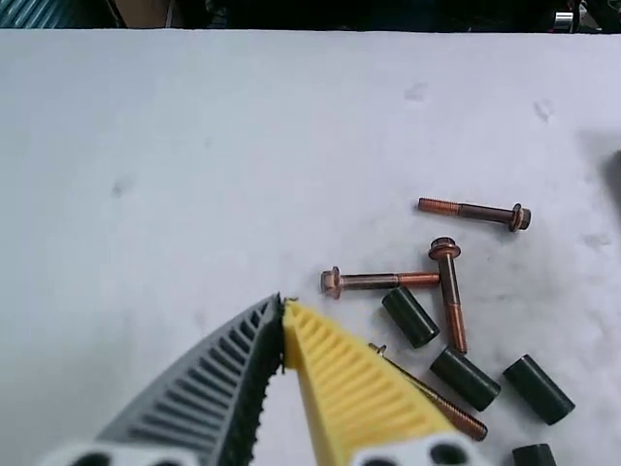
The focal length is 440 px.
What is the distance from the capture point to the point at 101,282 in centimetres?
27.2

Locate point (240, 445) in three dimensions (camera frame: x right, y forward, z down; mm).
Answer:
(-14, 85, 41)

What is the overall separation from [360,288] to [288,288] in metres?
0.04

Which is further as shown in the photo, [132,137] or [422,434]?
[132,137]

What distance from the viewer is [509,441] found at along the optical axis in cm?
22.4

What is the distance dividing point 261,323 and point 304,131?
256 mm

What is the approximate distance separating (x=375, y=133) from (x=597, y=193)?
166 mm

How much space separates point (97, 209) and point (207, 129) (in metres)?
0.10

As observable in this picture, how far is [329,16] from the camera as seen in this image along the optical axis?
0.49 m

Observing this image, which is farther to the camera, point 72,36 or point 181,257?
point 72,36

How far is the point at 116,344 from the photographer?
250 mm

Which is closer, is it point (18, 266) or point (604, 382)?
point (604, 382)

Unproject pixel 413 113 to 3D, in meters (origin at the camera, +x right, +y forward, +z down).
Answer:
(0.083, 0.360, -0.098)

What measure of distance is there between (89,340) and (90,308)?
2.1cm

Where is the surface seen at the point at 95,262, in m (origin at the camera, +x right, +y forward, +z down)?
(-0.138, 0.280, 0.019)

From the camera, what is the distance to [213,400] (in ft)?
0.29

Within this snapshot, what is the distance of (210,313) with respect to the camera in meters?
0.26

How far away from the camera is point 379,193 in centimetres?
31.2

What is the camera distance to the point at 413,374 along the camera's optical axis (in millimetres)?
242

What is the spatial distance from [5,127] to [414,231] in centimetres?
33.3

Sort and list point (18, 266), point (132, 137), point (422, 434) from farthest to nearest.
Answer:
point (132, 137) > point (18, 266) > point (422, 434)

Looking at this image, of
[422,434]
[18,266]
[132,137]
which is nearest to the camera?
[422,434]

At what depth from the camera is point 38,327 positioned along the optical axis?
0.26 m
